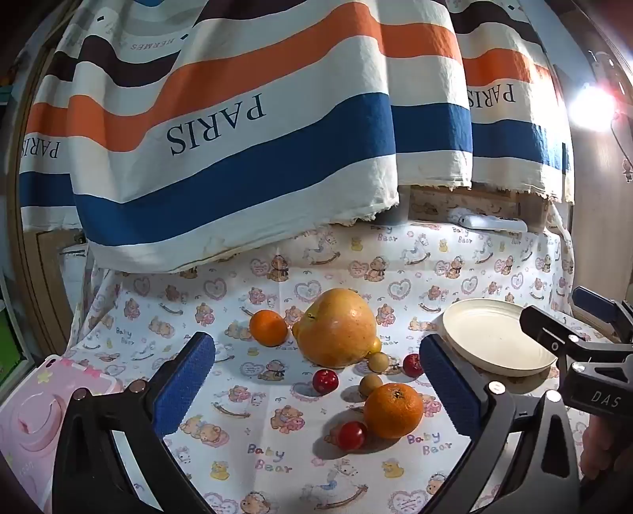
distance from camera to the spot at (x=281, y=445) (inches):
6
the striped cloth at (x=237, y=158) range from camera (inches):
9
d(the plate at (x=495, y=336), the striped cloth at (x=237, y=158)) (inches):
16
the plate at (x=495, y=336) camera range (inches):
11
